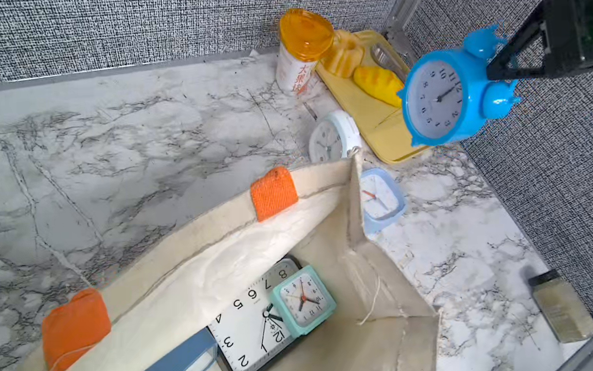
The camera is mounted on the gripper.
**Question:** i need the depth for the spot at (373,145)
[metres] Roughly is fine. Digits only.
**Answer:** 0.63

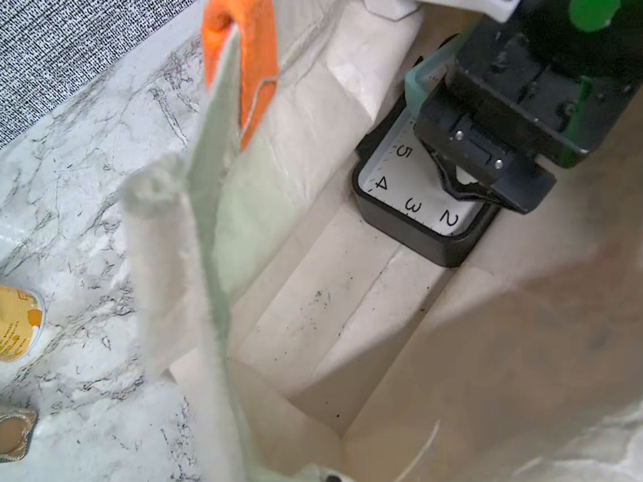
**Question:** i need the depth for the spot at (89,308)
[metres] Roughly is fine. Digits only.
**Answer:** 0.36

